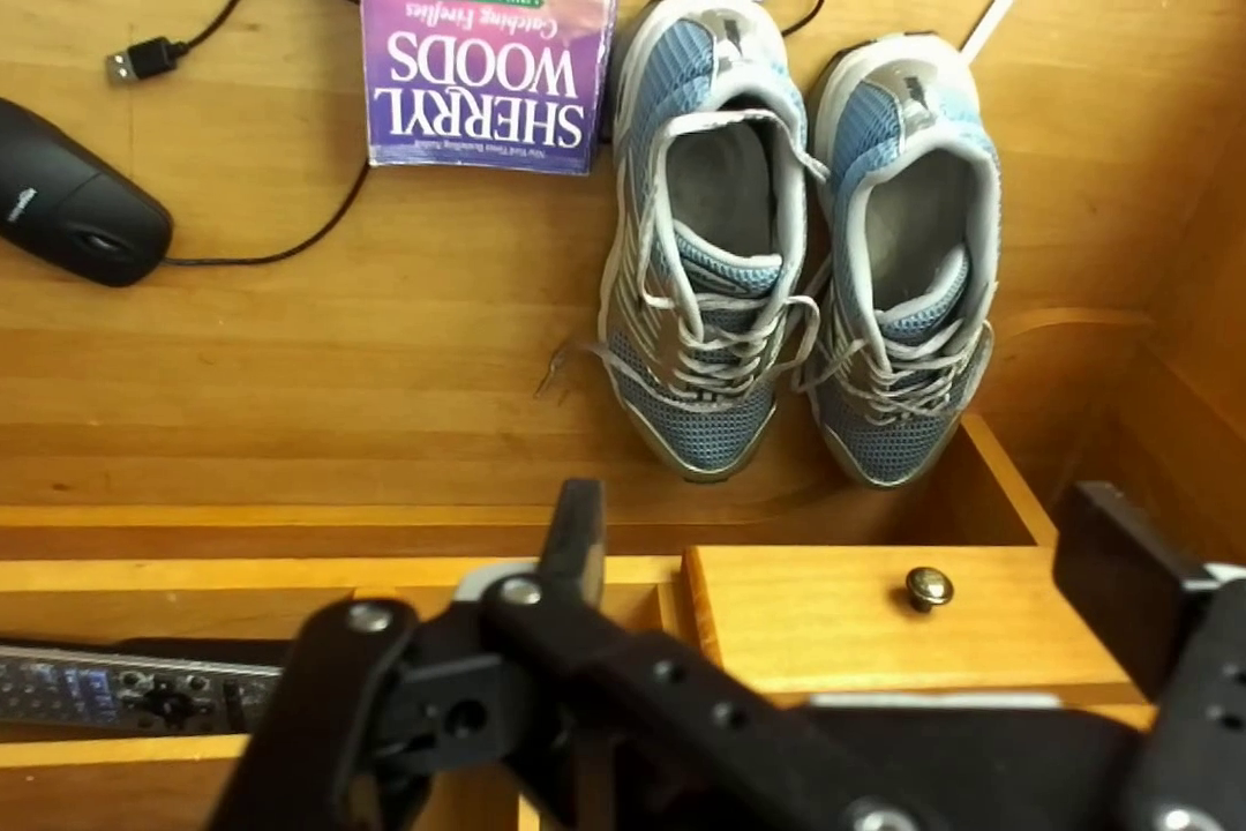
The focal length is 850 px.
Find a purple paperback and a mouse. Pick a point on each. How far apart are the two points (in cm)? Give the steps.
Purple paperback: pixel (483, 85), depth ~ 38.2 cm
Mouse: pixel (52, 191), depth ~ 39.5 cm
Difference across the image ~ 20.9 cm
Depth difference = 39.5 - 38.2 = 1.3 cm
Straight-line distance = sqrt(difference across the image**2 + depth difference**2) = sqrt(20.9**2 + 1.3**2) = 20.9 cm
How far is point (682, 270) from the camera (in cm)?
37.2
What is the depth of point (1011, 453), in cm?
59.2
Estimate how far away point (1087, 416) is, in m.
0.579
